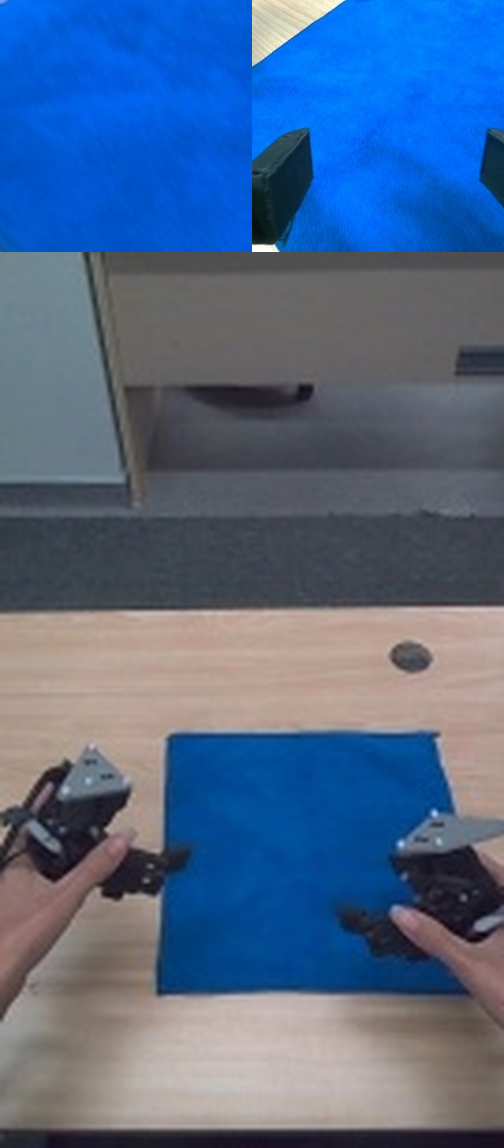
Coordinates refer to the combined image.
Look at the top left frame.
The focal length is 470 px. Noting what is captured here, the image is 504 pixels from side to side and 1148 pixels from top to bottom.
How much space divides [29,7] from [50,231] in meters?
0.138

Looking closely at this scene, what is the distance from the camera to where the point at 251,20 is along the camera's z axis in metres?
0.282

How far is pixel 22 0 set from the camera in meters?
0.270

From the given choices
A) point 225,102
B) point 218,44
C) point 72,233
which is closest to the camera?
point 72,233

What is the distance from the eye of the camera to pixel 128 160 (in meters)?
0.211

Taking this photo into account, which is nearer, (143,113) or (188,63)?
(143,113)

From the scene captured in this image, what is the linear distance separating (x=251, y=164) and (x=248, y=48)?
78mm

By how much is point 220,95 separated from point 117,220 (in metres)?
0.088

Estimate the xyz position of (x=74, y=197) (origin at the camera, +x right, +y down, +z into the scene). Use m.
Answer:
(-0.022, 0.030, 0.196)

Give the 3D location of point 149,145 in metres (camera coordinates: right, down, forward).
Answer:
(0.010, 0.009, 0.217)

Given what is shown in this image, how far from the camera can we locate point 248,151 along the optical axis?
0.726ft

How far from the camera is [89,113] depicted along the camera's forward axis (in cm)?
22.5

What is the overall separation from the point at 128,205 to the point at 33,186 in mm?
41

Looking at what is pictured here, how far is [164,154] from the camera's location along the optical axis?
0.215 meters

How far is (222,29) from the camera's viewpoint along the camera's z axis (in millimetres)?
273

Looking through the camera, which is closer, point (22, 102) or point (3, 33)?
point (22, 102)

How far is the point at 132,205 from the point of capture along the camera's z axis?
0.647ft
